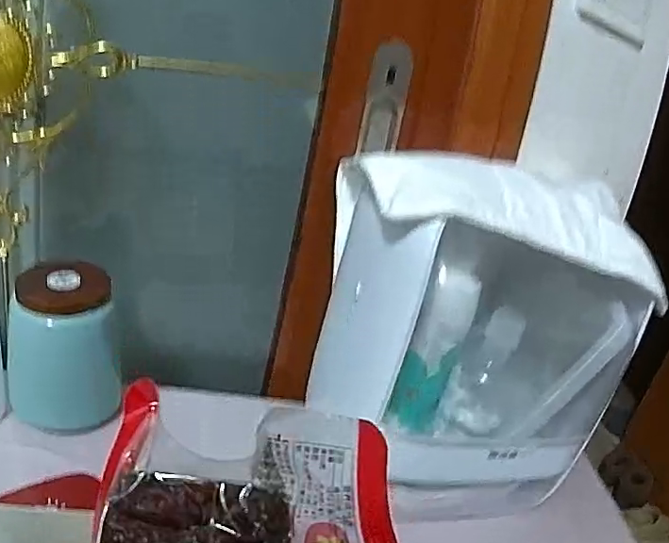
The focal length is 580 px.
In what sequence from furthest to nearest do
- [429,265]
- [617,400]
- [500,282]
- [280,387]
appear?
[617,400]
[280,387]
[500,282]
[429,265]

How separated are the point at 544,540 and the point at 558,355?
0.202 meters

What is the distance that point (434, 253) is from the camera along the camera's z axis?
0.366 m

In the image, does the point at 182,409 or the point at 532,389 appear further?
the point at 182,409

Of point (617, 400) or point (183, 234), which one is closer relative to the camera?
point (183, 234)

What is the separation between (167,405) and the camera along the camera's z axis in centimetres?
54.7

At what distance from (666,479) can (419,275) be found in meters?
1.990

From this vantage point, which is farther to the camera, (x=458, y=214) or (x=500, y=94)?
(x=500, y=94)

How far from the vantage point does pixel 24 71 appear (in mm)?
449

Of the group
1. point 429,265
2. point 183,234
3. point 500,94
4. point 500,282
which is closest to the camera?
point 429,265

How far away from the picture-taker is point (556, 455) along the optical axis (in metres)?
0.477

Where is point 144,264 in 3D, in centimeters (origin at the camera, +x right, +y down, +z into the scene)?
(-18.8, -1.0, 56.1)

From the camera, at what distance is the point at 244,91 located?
509mm

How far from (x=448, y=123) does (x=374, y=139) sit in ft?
0.238

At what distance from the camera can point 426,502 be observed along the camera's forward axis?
0.472m

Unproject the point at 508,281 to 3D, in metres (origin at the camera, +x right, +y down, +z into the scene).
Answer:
(0.132, 0.002, 0.426)

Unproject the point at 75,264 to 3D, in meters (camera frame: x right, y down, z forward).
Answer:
(-0.233, -0.013, 0.491)

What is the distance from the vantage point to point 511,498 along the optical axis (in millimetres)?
510

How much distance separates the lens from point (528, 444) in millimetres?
456

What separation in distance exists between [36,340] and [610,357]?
0.489 m

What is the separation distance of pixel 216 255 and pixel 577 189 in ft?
1.142

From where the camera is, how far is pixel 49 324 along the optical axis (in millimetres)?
430

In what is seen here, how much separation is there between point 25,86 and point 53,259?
18.4 centimetres
